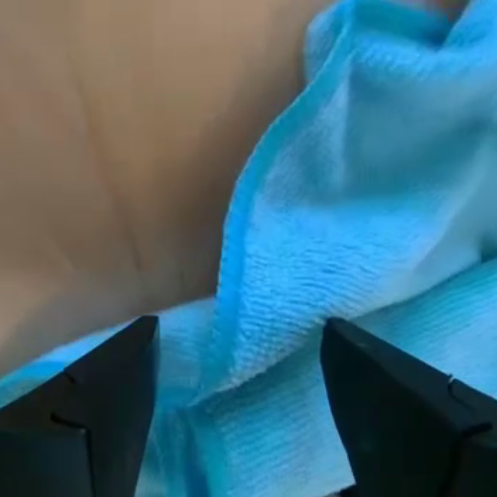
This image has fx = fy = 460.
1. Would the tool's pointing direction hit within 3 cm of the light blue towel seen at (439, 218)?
No
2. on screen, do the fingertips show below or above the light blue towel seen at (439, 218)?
Below
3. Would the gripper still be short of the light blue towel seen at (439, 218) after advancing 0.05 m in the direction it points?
No
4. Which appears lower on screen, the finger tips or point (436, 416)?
Point (436, 416)
